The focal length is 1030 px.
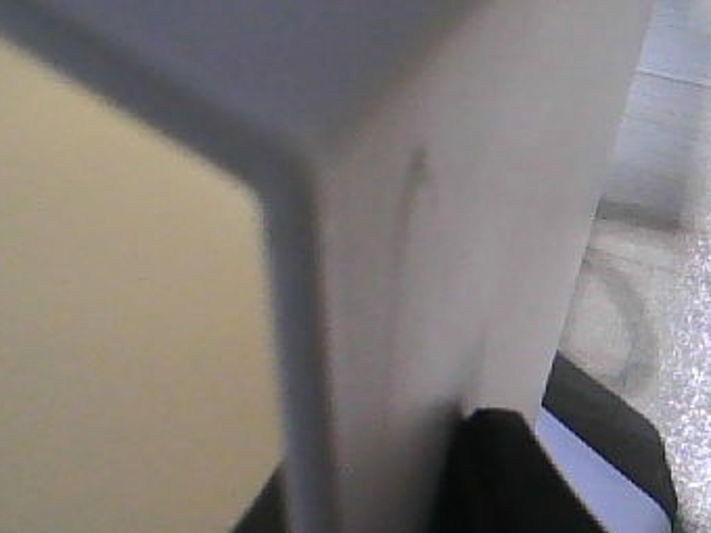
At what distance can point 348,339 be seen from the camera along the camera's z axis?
7.0cm

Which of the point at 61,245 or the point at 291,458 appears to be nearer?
the point at 291,458

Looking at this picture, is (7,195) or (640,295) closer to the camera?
(7,195)

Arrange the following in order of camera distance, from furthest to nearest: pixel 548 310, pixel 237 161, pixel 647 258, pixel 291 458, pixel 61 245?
pixel 647 258 > pixel 61 245 > pixel 548 310 > pixel 291 458 > pixel 237 161

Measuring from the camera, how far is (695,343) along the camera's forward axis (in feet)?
2.31

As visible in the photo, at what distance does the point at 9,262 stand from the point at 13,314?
0.092ft

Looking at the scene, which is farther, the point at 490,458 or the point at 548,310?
the point at 548,310

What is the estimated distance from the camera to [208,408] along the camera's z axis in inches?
11.28

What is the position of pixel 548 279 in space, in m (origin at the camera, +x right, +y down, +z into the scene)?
(0.040, 0.003, 0.213)

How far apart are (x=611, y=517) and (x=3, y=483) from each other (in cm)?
37.7

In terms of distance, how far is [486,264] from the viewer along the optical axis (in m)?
0.12

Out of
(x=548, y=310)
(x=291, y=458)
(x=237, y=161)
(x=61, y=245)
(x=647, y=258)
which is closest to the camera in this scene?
(x=237, y=161)

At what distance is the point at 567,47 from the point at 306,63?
86 mm

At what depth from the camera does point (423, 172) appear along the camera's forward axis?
0.08m

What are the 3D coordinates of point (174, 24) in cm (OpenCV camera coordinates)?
(-1.1, -1.5, 6.5)

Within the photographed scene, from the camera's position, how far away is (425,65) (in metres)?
0.07

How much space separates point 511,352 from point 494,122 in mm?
70

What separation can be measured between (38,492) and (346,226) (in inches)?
8.28

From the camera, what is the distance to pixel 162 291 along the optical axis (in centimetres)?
33.1

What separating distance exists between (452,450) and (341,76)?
64 mm

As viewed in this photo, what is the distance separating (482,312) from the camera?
0.12 m

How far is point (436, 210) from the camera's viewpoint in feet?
0.28

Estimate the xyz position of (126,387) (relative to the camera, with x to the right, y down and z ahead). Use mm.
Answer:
(-62, 33, 288)
